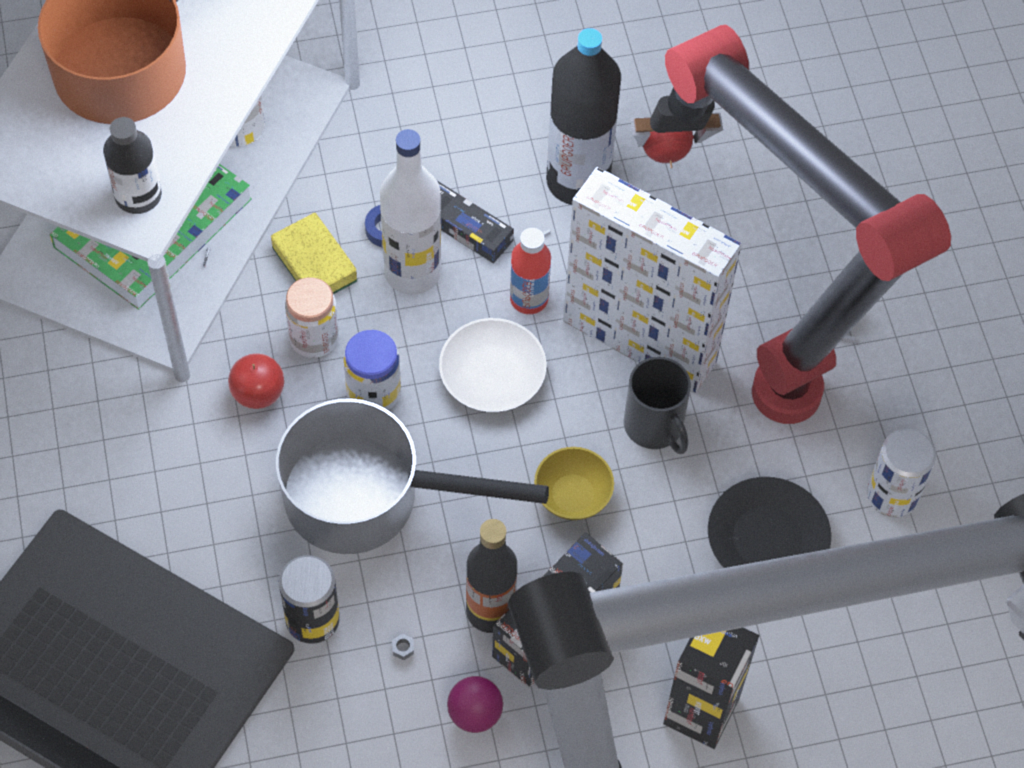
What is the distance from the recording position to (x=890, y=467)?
2.655 m

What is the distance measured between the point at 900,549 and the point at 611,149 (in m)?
0.970

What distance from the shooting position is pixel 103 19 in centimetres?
275.1

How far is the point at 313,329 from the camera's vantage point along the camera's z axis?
9.112 feet

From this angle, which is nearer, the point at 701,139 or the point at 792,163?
the point at 792,163

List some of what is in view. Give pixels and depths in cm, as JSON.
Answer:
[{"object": "bowl", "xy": [492, 364], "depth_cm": 284.3}]

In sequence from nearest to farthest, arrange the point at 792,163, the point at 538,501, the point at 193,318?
the point at 792,163, the point at 538,501, the point at 193,318

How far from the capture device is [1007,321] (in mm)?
2896

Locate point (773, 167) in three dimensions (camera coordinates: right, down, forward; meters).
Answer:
(0.359, -0.297, 3.006)

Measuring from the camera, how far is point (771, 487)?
2.754 meters

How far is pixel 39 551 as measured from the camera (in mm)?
2694

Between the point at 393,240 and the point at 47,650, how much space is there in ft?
2.187

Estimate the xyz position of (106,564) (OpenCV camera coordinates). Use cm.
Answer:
(-49.7, 22.1, 268.8)

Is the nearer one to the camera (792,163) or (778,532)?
(792,163)

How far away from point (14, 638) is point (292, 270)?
60.5cm

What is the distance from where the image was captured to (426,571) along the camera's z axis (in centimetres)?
270.5

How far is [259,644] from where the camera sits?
264.2 cm

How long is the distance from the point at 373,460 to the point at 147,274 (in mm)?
392
